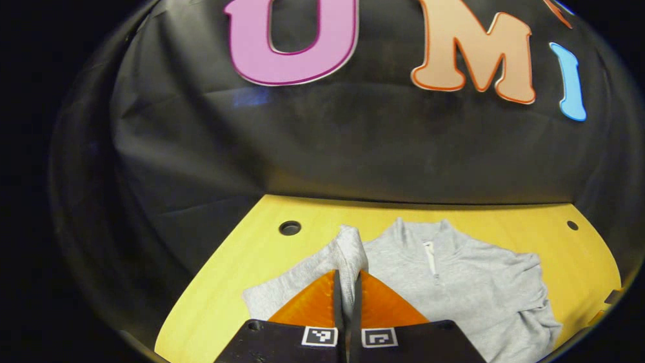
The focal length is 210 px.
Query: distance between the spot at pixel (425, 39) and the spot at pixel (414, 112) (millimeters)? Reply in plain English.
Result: A straight line from the spot at pixel (425, 39) to the spot at pixel (414, 112) would be 179 mm long.
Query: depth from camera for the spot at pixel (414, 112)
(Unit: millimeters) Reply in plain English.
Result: The photo places the spot at pixel (414, 112) at a depth of 364 mm.
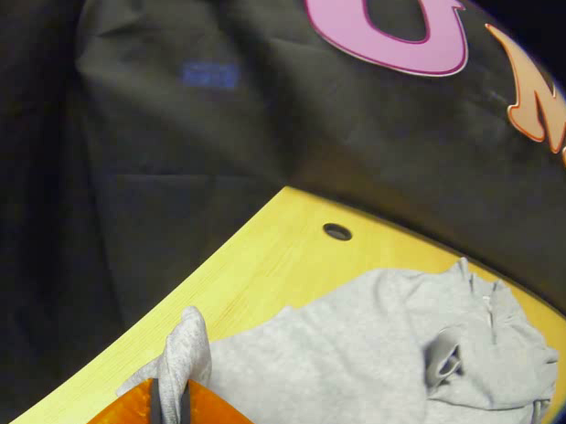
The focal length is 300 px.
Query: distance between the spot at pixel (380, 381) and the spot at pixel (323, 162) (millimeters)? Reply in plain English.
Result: A straight line from the spot at pixel (380, 381) to the spot at pixel (323, 162) would be 454 mm long.
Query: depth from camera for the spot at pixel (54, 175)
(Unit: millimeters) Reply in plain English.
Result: The photo places the spot at pixel (54, 175) at a depth of 436 mm.
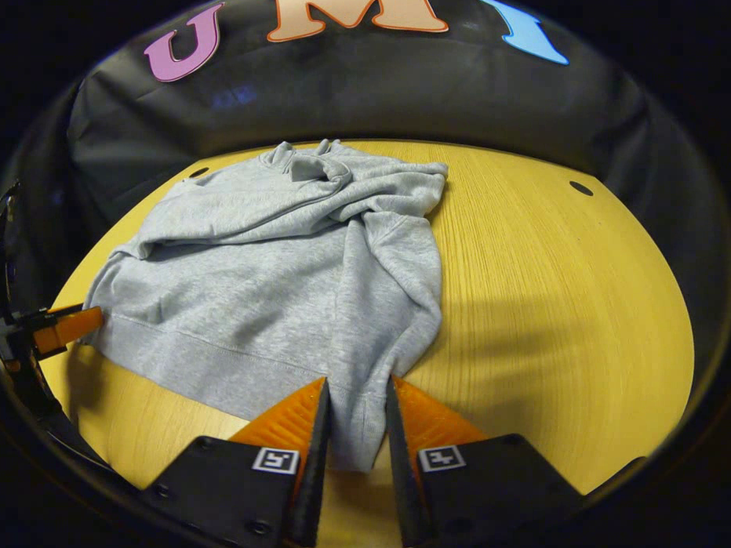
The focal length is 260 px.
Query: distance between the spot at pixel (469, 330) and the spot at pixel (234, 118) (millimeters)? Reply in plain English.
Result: A straight line from the spot at pixel (469, 330) to the spot at pixel (234, 118) would be 683 mm long.
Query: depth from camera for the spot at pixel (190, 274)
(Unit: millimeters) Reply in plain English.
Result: The photo places the spot at pixel (190, 274) at a depth of 219 mm.
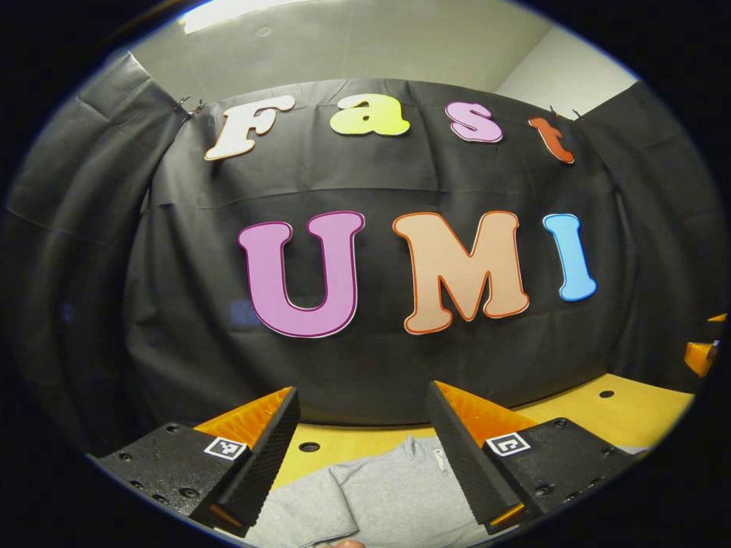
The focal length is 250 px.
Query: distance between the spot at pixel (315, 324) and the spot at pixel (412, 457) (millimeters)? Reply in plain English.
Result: A straight line from the spot at pixel (315, 324) to the spot at pixel (412, 457) would be 414 mm long.
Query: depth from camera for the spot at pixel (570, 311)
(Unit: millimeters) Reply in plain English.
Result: The photo places the spot at pixel (570, 311) at a depth of 521 mm.
